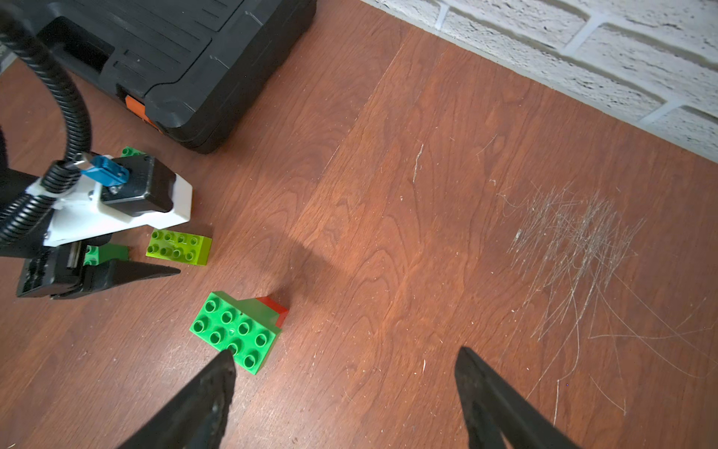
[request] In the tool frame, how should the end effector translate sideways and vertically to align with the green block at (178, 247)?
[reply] Left: 195mm / down: 67mm.
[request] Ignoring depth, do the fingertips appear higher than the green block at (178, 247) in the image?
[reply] No.
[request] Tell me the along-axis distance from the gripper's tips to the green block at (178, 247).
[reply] About 181mm.
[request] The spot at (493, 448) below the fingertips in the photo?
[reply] Yes.
